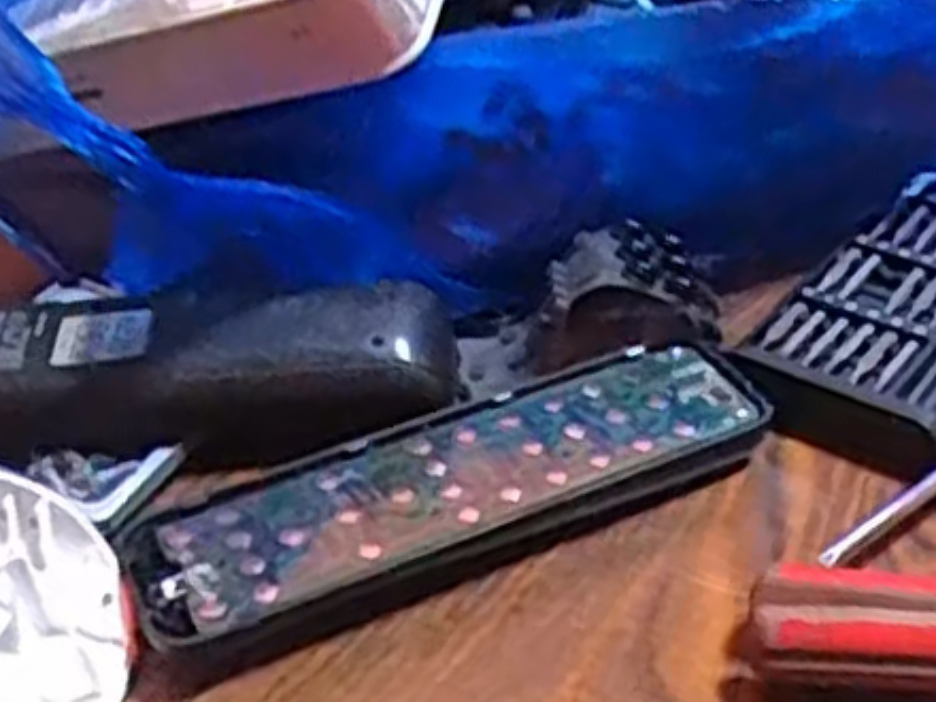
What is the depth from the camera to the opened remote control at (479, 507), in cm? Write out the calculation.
Opposite edges: (136, 600), (745, 378)
Physical span parallel to the image plane ≈ 15.6 cm
Span in the image = √((745 - 136)² + (600 - 378)²) = 648 px
Focal length ≈ 1350 px
Depth = focal length · physical span / span in the image = 1350 · 15.6 / 648 = 32.5 cm
